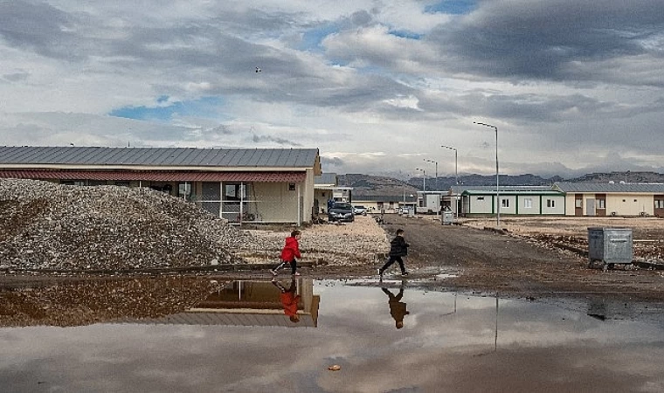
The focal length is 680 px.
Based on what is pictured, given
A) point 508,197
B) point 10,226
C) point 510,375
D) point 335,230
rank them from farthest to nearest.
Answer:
point 508,197, point 335,230, point 10,226, point 510,375

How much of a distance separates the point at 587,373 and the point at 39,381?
6133mm

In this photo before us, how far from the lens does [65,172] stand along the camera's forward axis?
138 feet

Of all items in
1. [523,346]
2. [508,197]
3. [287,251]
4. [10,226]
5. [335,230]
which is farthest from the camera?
[508,197]

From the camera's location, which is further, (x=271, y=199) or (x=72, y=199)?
(x=271, y=199)

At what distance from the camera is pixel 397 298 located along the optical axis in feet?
45.7

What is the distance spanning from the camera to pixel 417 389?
711 cm

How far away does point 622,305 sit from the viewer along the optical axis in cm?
1291

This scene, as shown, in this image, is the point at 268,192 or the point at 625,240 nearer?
the point at 625,240

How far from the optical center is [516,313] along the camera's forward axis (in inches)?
469

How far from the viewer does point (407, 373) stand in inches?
305

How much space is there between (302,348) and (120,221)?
14.3m

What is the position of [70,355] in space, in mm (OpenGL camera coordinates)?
(-3319, -2011, -8594)

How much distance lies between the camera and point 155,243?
20.5 metres

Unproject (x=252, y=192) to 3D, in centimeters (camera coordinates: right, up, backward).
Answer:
(-487, 24, -4131)

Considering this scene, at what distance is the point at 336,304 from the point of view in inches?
514

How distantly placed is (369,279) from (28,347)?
956 centimetres

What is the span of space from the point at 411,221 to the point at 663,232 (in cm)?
2691

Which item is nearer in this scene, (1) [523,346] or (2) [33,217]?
(1) [523,346]

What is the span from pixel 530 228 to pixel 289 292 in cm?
3622

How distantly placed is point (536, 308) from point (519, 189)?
69.6m

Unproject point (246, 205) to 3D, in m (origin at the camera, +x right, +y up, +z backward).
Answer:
(-5.16, -0.56, -41.03)

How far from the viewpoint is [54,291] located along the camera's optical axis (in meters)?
14.9
